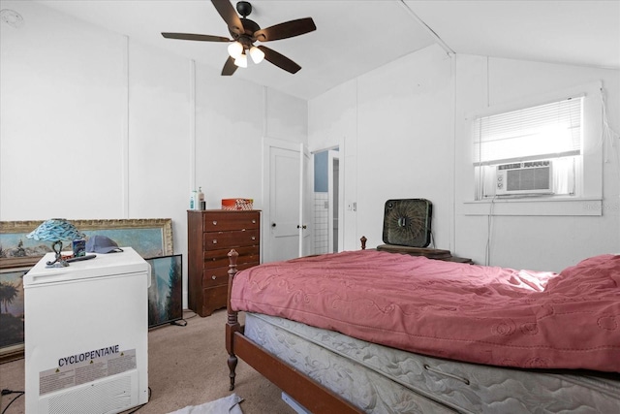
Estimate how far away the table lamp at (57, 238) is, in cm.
172.1
